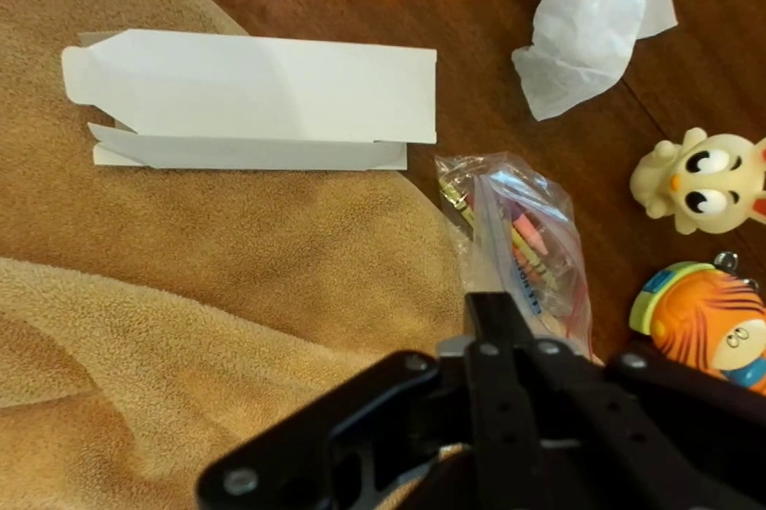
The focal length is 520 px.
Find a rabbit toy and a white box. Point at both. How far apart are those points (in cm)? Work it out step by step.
Rabbit toy: pixel (713, 181), depth ≈ 30.5 cm
White box: pixel (280, 93), depth ≈ 28.6 cm
Difference in the image plane ≈ 25.3 cm
Depth difference = 30.5 - 28.6 = 1.9 cm
Total distance = √(difference in the image plane² + depth difference²) = √(25.3² + 1.9²) = 25.4 cm
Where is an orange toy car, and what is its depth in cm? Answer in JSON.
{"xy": [718, 329], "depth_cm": 37.3}
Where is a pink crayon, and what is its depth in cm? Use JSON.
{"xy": [530, 234], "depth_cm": 35.5}
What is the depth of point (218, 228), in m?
0.333
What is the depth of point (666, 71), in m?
0.380
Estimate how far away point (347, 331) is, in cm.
36.3
